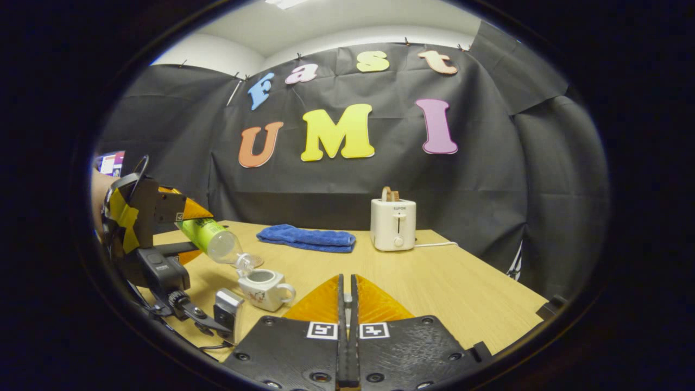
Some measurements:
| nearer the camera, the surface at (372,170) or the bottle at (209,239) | The bottle at (209,239). |
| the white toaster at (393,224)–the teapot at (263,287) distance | 387mm. |
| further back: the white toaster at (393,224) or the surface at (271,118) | The surface at (271,118). |
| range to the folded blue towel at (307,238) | 525mm. |
